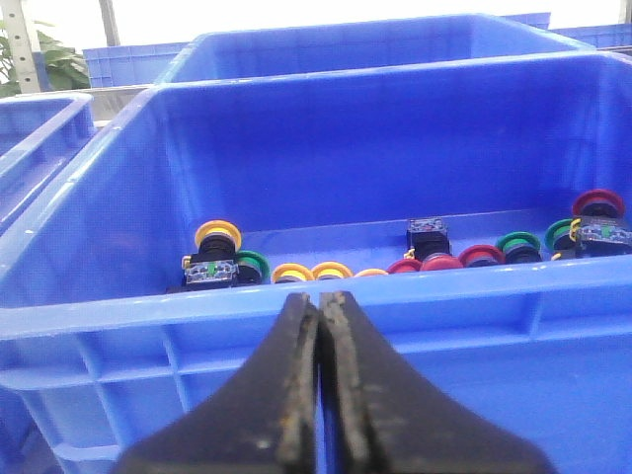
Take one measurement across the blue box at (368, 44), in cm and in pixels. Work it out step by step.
True span: about 41.6 cm
Edge pixels: (174, 59), (544, 31)
Span in the image = sqrt((544 - 174)^2 + (59 - 31)^2) = 371 px
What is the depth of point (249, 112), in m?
0.43
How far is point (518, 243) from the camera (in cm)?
40.6
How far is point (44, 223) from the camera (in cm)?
22.9
